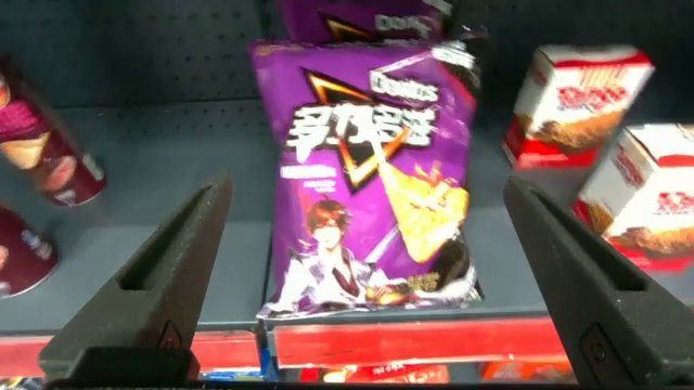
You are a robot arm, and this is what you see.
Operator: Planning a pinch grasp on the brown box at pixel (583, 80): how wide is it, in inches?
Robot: Approx. 4.7 inches.
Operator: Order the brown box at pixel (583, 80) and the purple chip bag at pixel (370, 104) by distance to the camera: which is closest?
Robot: The purple chip bag.
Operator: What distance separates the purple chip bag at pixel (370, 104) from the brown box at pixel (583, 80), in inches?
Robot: Approx. 9.9 inches.
